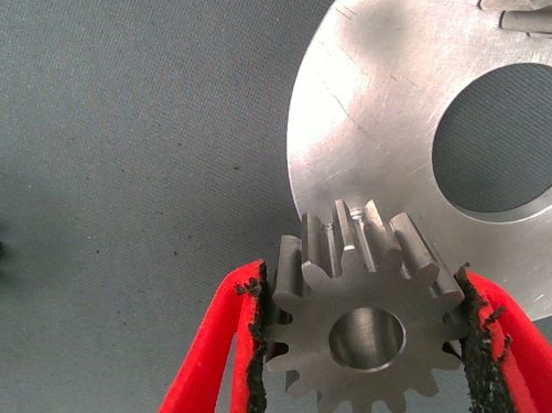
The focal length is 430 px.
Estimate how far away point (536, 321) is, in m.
0.164
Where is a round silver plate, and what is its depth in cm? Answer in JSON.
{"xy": [404, 40], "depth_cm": 11.6}
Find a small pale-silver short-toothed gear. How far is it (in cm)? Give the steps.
Location: (366, 296)
Edges: (272, 295), (465, 328)
Size in pixels = sqrt((465 - 272)**2 + (328 - 295)**2) = 196 px
Real size ~ 3.9 cm
Distance from the camera = focal length * real size / size in pixels = 430 * 3.9 / 196 = 8.6 cm
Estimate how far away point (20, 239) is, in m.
0.137
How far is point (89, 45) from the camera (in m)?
0.118
